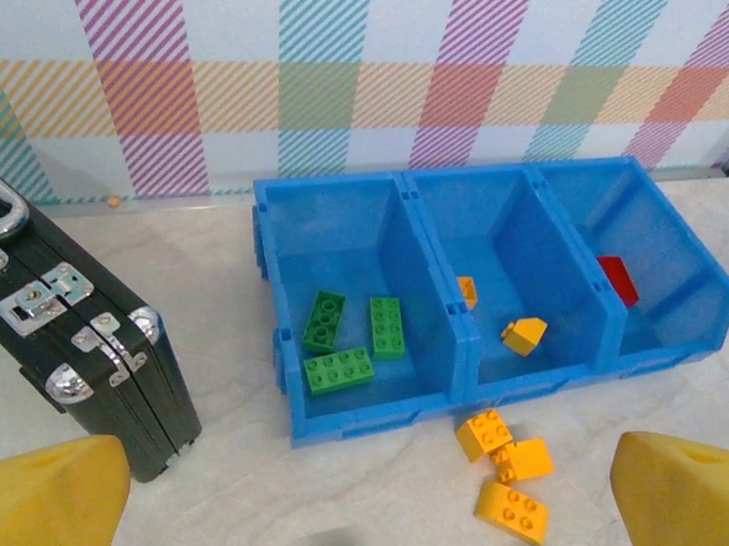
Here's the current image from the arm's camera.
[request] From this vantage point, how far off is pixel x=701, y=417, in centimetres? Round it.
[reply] 52 centimetres.
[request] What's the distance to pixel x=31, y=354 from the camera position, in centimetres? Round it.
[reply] 24 centimetres.
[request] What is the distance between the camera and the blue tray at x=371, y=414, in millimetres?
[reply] 410 millimetres.
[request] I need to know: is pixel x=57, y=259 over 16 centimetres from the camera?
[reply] Yes.
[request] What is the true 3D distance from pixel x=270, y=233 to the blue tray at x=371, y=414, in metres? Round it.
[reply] 0.18 metres.
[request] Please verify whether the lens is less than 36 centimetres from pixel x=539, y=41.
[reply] No.
